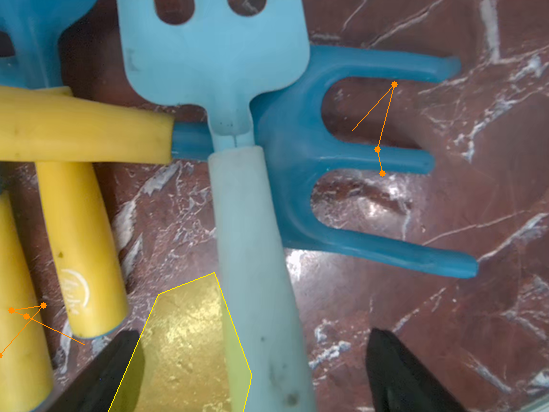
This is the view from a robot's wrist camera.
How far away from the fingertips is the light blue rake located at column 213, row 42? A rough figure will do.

91mm.

